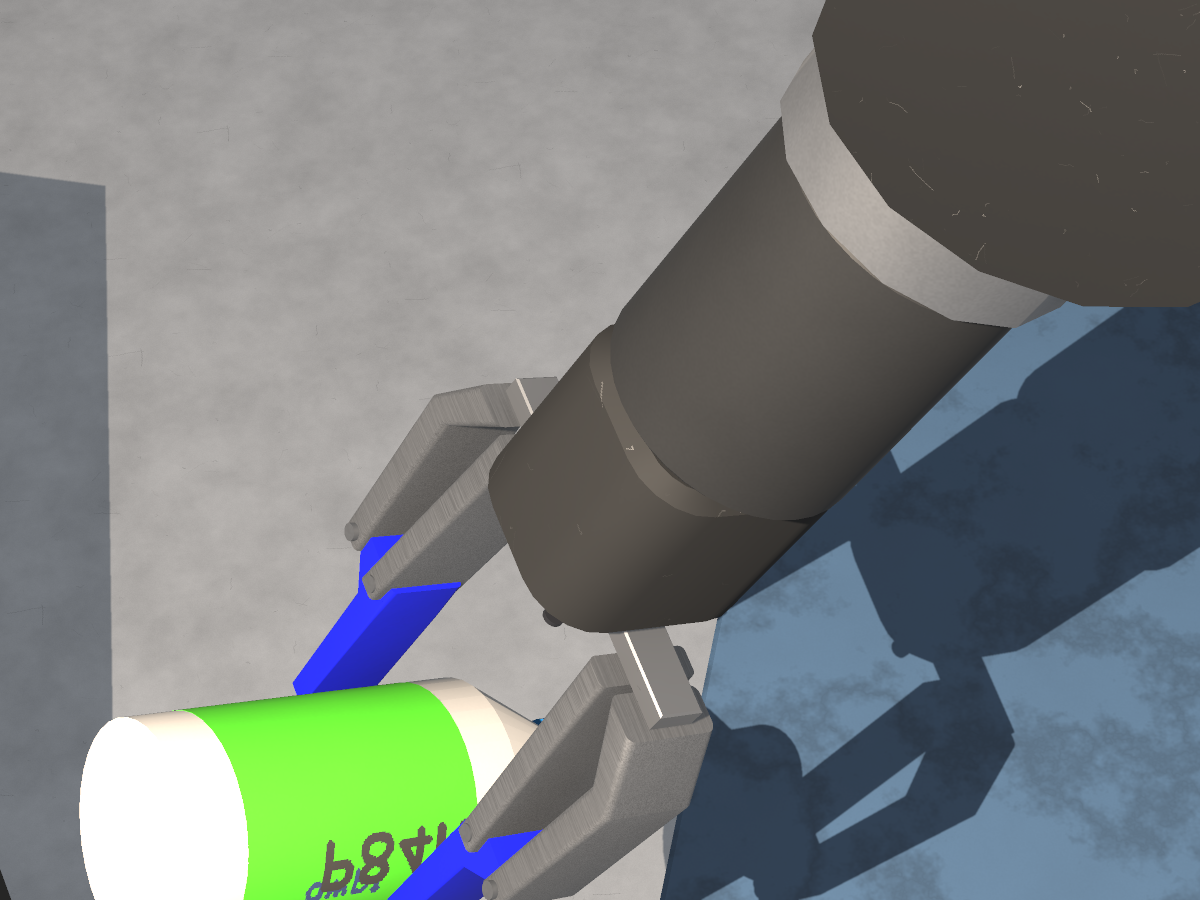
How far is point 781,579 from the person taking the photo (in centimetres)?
106.6

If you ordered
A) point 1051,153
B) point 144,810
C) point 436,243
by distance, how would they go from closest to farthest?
point 1051,153, point 144,810, point 436,243

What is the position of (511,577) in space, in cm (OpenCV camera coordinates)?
(-7.0, 10.1, 222.0)

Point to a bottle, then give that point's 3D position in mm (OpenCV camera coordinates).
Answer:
(290, 792), at (-74, 82, 673)

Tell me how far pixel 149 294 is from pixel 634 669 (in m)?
1.850

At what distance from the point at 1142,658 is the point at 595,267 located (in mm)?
1418

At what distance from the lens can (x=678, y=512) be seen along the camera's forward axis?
0.575 m

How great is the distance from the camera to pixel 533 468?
60.2 centimetres

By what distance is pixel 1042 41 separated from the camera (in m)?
0.456

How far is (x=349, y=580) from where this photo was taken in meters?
2.221

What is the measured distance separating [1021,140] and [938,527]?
61.4 cm

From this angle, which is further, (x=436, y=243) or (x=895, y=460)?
(x=436, y=243)

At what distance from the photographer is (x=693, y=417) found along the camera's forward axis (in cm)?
56.0

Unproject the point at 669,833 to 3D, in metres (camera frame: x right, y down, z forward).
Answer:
(0.051, 0.283, 2.073)

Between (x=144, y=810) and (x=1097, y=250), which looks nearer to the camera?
(x=1097, y=250)

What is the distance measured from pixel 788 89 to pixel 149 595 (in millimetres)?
1738

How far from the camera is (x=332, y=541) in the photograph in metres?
2.246

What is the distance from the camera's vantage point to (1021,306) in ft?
1.713
